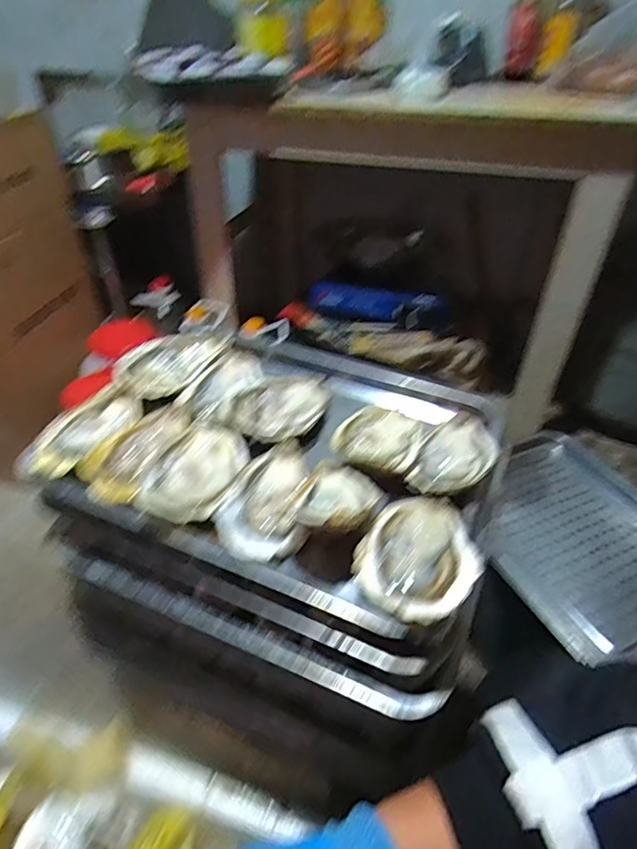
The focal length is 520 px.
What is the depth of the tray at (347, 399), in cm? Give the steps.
Edges: (162, 533), (406, 629)
Actual size ≈ 25.3 cm
Size in pixels = sqrt((406 - 162)^2 + (629 - 533)^2) = 262 px
Depth = focal length * actual size / size in pixels = 520 * 25.3 / 262 = 50.2 cm
